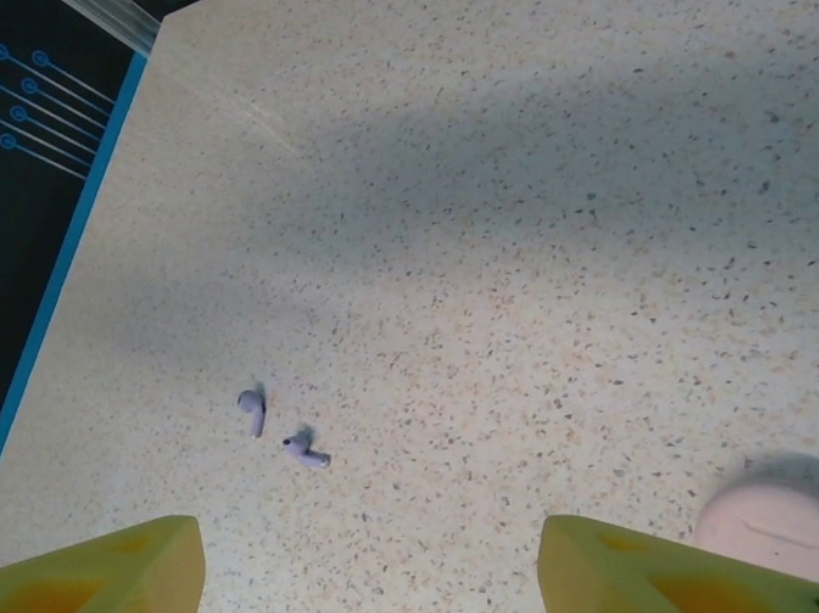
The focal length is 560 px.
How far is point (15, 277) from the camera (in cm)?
70.2
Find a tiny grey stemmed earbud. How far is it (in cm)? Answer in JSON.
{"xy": [296, 444], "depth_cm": 34.3}
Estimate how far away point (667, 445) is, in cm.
22.9
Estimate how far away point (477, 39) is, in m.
0.359
